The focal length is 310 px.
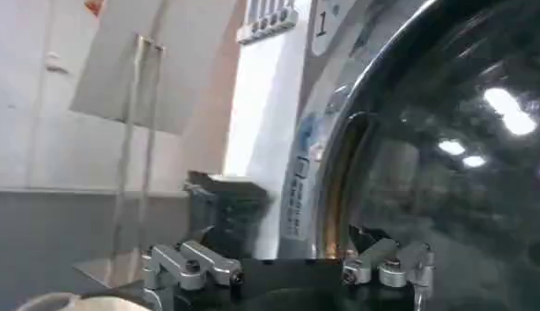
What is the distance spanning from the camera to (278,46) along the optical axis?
1.679 metres

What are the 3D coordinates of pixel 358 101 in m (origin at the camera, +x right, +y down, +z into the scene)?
(0.101, -0.061, 0.347)

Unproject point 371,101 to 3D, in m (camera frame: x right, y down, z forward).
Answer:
(0.117, -0.062, 0.350)

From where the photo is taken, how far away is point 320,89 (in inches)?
15.07

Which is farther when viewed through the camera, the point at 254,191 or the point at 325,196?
the point at 254,191

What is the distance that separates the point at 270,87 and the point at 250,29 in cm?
47.6

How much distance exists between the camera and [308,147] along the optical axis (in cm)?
38.6

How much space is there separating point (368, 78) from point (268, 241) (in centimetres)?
127.1

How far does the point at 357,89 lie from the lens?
1.119 ft

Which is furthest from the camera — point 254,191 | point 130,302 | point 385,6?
point 254,191

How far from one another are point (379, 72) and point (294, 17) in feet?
4.645

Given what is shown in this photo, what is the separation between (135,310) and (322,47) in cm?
63.2

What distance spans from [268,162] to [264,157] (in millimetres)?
54

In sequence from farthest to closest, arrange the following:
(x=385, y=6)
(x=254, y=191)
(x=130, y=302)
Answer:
(x=254, y=191) > (x=130, y=302) > (x=385, y=6)

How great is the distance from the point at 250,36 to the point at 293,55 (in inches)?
19.13

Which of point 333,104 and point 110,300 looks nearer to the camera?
point 333,104

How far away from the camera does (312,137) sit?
38.2 centimetres

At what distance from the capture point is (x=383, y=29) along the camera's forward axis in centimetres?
32.0

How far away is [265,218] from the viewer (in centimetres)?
153.1

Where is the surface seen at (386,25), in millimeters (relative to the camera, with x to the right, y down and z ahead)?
(121, -135, 317)

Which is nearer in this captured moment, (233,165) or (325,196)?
(325,196)

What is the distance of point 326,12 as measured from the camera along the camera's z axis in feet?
1.392

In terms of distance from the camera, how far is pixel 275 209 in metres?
1.482
